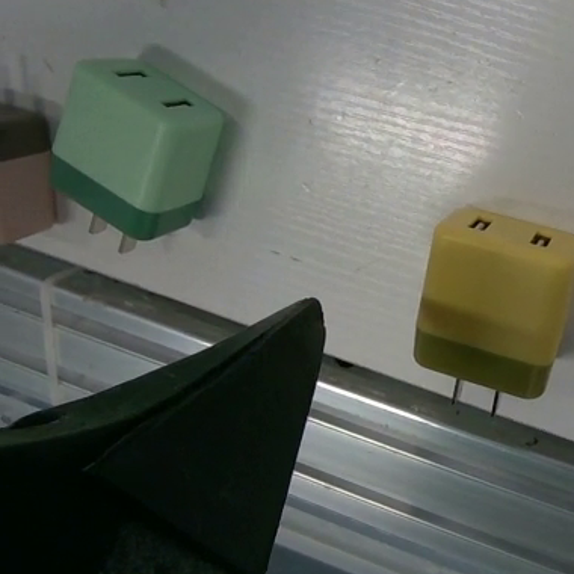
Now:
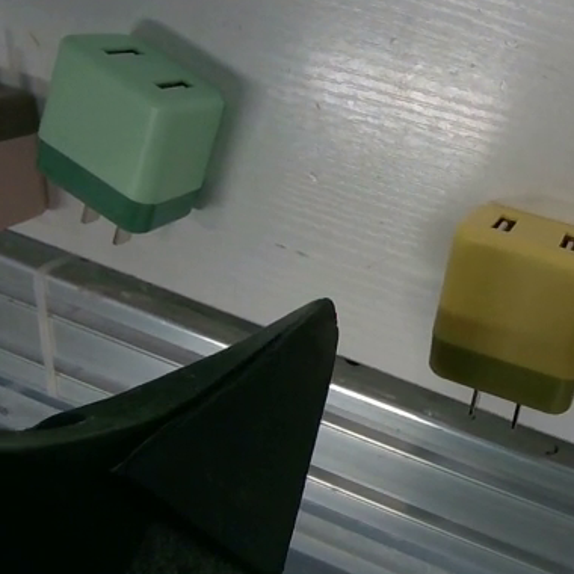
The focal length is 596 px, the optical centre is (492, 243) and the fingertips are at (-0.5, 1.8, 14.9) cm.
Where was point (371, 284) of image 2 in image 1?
[360, 286]
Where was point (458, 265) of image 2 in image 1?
[438, 262]
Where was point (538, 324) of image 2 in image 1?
[512, 314]
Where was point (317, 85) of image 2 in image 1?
[310, 103]
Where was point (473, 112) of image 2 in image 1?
[451, 124]
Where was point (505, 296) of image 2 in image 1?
[481, 290]
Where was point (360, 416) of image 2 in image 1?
[350, 413]
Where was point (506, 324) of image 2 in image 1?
[484, 315]
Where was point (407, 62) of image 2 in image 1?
[390, 80]
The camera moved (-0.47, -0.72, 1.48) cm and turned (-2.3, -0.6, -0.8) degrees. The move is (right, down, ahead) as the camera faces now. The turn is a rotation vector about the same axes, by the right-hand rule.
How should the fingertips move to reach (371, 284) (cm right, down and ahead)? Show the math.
Match in image 1: (360, 286)
Lens distortion: small
With the camera's turn undone = (360, 286) rotated by (2.3, 0.6, 0.8) degrees = (366, 260)
Shift in y = 260 − 284 = -24 px
Pixels from centre = 260 − 243 = 17 px
Depth = (focal length × move down − pixels from centre × move ahead) ÷ shift = (596 × (-0.72) − 17 × 1.48) ÷ (-24) = (-429.12 − 25.16) ÷ (-24) = -454.28 ÷ (-24) = 18.9 cm
Right of the camera = (x − centre x) × depth ÷ focal length = (371 − 492) × 18.9 ÷ 596 = -3.8 cm
Down from the camera = (y − centre y) × depth ÷ focal length = (284 − 243) × 18.9 ÷ 596 = 1.3 cm
From the fingertips = (right, down, depth) − fingertips = (-3.8, 1.3, 18.9) − (-0.5, 1.8, 14.9) = (-3.3, -0.5, 4.0) cm
Would closing now pinch that exact spot? no
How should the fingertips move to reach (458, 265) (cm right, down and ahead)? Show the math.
Match in image 1: (438, 262)
Lens distortion: small
With the camera's turn undone = (438, 262) rotated by (2.3, 0.6, 0.8) degrees = (444, 237)
Shift in y = 237 − 265 = -28 px
Pixels from centre = 237 − 243 = -6 px
Depth = (focal length × move down − pixels from centre × move ahead) ÷ shift = (596 × (-0.72) − (-6) × 1.48) ÷ (-28) = (-429.12 − (-8.88)) ÷ (-28) = -420.24 ÷ (-28) = 15.0 cm
Right of the camera = (x − centre x) × depth ÷ focal length = (458 − 492) × 15.0 ÷ 596 = -0.9 cm
Down from the camera = (y − centre y) × depth ÷ focal length = (265 − 243) × 15.0 ÷ 596 = 0.6 cm
From the fingertips = (right, down, depth) − fingertips = (-0.9, 0.6, 15.0) − (-0.5, 1.8, 14.9) = (-0.4, -1.2, 0.1) cm
Would closing now pinch that exact spot? maybe
